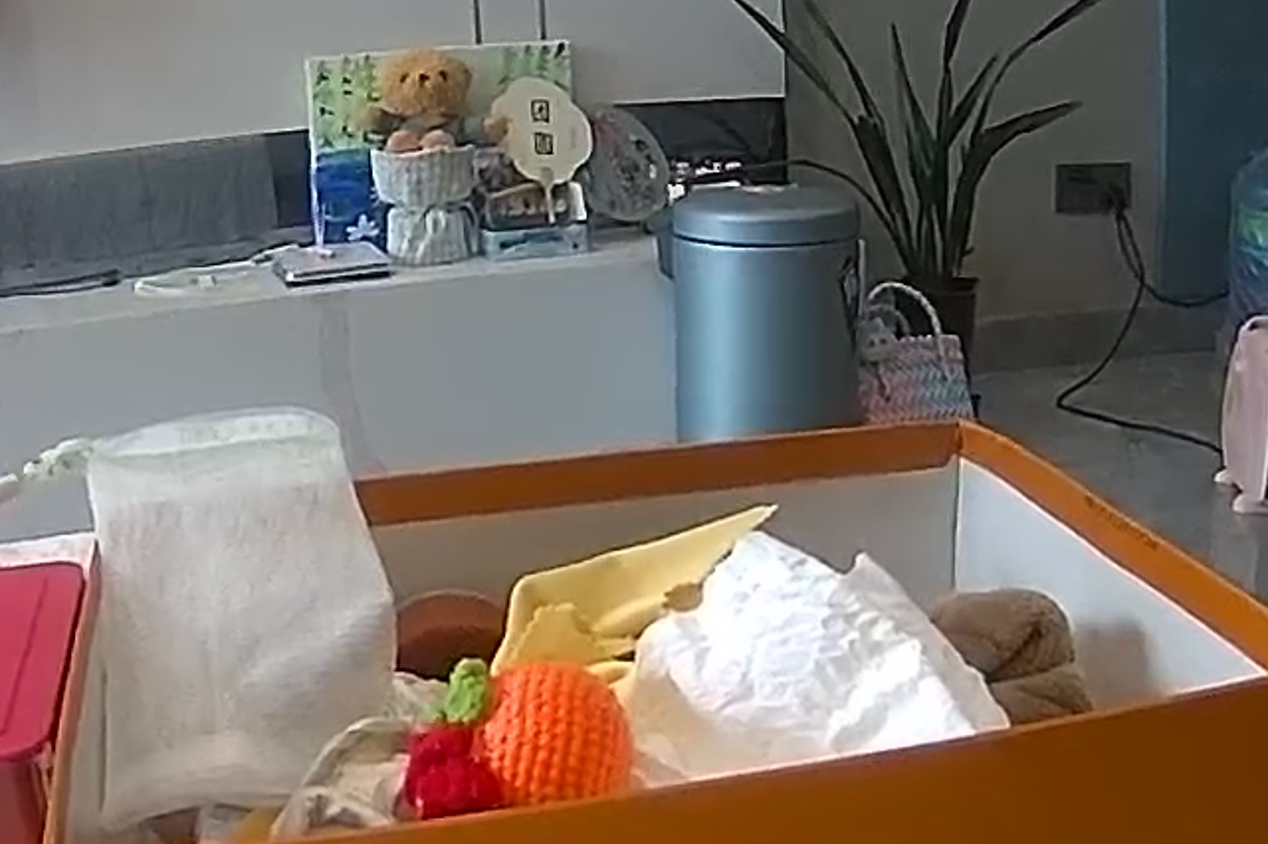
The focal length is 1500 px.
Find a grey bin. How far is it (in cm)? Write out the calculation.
Location: (765, 266)
Endpoints: (674, 314), (854, 314)
Size in pixels = 854 − 674 = 180 px
Physical size ≈ 24.1 cm
Distance from the camera = focal length × physical size ÷ size in pixels = 1500 × 24.1 ÷ 180 = 200.8 cm
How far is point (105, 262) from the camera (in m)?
2.120
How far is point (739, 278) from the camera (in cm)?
185.1
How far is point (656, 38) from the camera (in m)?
2.180
